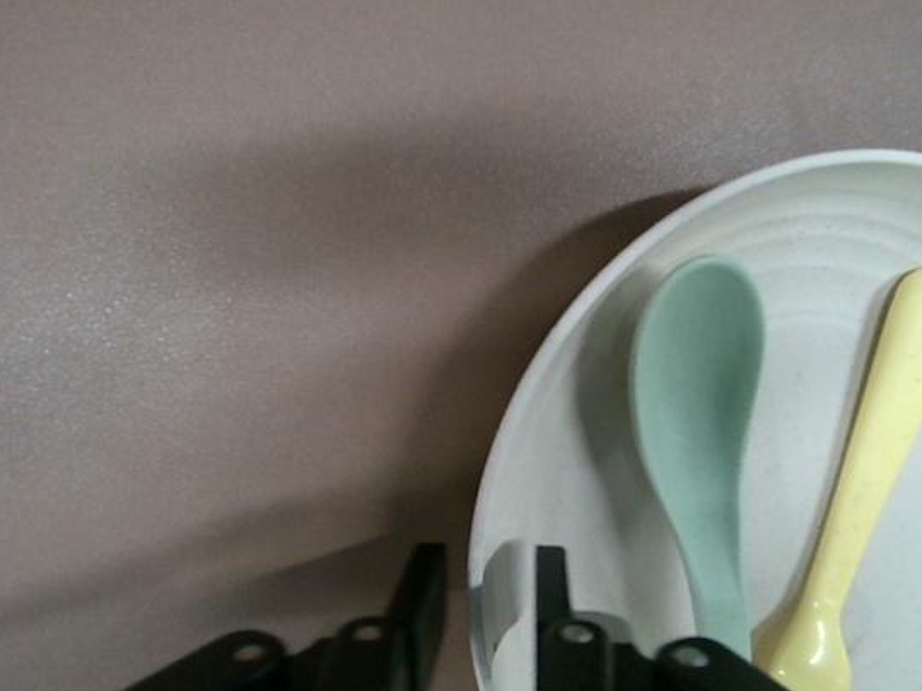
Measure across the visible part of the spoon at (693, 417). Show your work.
True size: about 8.0 cm
Edge pixels: (688, 577), (700, 258)
Size in pixels = sqrt((700 - 688)^2 + (577 - 258)^2) = 319 px
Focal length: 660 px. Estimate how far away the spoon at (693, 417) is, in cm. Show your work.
Distance = focal length * true size / size in pixels = 660 * 8.0 / 319 = 16.6 cm
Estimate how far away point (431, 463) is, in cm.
16.1
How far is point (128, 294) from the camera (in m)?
0.139
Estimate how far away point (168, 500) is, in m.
0.146
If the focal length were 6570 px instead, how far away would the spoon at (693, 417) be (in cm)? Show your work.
Distance = focal length * true size / size in pixels = 6570 * 8.0 / 319 = 164.8 cm
